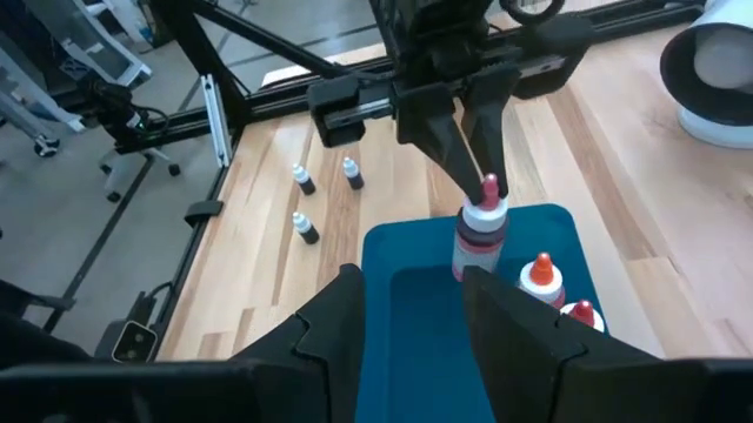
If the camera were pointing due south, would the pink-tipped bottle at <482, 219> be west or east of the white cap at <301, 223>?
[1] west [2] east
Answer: [1] west
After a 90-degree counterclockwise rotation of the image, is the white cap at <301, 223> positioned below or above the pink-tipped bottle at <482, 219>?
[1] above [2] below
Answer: [2] below
